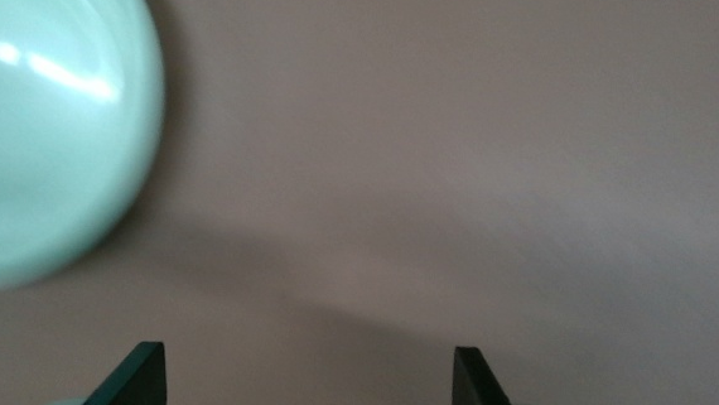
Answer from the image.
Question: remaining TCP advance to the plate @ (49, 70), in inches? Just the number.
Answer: 3.6

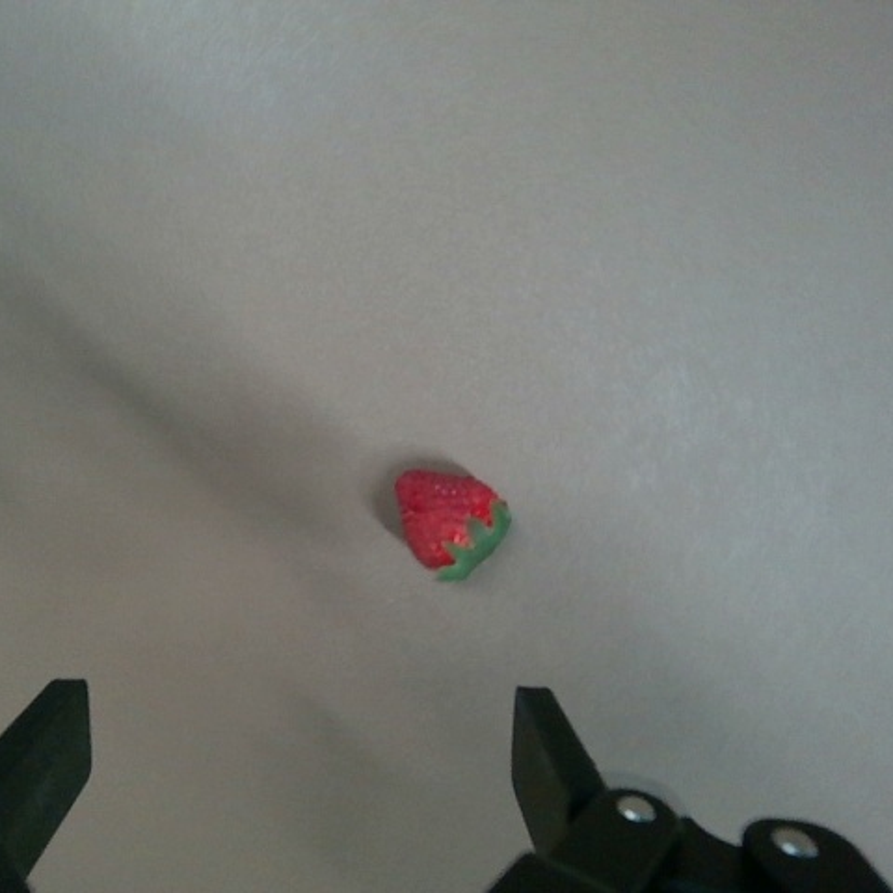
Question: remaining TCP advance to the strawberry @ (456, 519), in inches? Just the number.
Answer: 1.9

